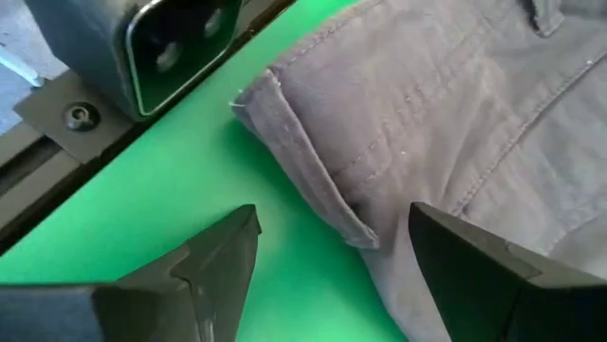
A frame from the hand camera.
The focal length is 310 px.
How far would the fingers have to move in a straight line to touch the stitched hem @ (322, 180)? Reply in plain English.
The distance from the fingertips to the stitched hem @ (322, 180) is 2.4 cm.
